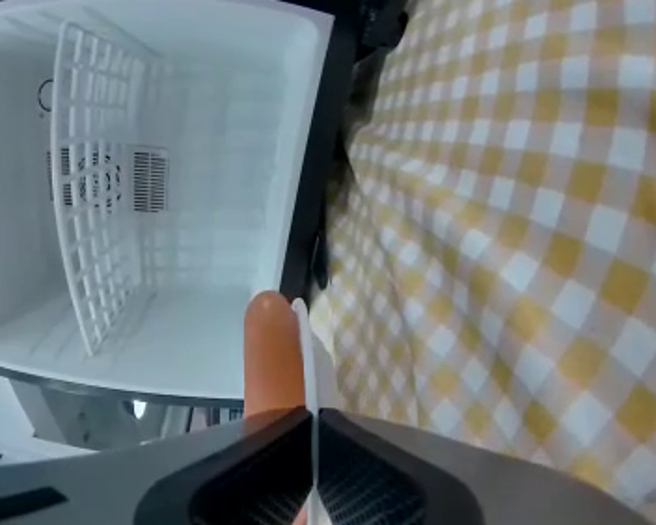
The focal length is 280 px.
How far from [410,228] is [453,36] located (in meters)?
0.101

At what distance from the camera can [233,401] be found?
0.976ft

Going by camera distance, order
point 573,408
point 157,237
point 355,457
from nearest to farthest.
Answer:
point 573,408 < point 355,457 < point 157,237

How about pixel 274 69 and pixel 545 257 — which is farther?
pixel 274 69

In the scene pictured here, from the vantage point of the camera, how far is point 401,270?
13.2 centimetres

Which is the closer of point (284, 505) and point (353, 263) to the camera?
point (284, 505)

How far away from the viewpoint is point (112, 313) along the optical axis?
326mm

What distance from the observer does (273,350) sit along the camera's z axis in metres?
0.117

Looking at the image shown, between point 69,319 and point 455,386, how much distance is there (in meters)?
0.461

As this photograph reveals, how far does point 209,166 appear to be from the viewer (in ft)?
1.216

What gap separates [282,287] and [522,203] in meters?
0.204

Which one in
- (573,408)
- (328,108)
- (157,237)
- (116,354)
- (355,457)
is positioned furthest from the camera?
(157,237)

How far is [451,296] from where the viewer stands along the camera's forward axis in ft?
0.332

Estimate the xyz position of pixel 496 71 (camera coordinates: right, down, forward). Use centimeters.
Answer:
(6.4, -7.4, 8.9)

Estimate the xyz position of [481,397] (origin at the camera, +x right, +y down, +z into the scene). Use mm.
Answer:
(51, 44, 81)

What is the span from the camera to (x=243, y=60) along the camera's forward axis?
0.307m

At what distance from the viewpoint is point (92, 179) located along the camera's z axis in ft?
0.828

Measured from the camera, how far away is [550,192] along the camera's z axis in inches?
2.67

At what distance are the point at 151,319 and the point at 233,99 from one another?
0.326 m

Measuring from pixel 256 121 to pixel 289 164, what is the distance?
192 mm

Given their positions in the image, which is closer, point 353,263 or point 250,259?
point 353,263

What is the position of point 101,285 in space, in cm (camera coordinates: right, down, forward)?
(-28.7, 2.6, 29.9)

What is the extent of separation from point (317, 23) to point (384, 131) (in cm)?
9.0
